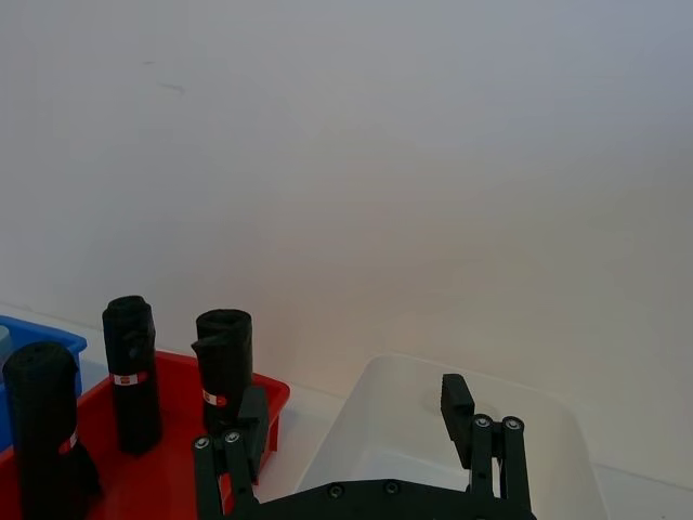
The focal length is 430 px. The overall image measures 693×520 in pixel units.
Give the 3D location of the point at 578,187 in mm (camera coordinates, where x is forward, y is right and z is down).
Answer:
(397, 219, -68)

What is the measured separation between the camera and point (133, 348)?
379 mm

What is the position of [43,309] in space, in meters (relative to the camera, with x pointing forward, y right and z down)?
(0.646, -0.461, 0.075)

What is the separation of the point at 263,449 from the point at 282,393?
0.29 m

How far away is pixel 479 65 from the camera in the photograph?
1.279 feet

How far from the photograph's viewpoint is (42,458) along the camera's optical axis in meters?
0.30

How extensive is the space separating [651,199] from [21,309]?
837mm

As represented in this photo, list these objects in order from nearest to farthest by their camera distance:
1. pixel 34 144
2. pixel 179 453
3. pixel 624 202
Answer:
1. pixel 624 202
2. pixel 179 453
3. pixel 34 144

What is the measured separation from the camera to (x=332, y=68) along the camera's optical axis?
1.401 feet

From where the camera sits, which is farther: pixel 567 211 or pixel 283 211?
pixel 283 211

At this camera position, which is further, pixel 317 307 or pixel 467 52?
pixel 317 307

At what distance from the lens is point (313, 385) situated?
55.4 centimetres

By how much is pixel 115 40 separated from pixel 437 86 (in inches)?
14.56

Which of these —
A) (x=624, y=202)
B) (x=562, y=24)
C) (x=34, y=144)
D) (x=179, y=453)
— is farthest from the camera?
(x=34, y=144)

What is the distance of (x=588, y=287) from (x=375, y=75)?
29.8 centimetres

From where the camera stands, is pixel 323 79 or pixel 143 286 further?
pixel 143 286

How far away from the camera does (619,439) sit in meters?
0.46

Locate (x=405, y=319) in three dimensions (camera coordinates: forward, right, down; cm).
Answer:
(48.8, 6.9, 6.7)

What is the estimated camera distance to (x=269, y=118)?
461mm

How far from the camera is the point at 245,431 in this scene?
0.478ft

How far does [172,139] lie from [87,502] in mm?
375

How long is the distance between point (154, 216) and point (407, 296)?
1.093 ft

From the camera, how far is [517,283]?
440mm
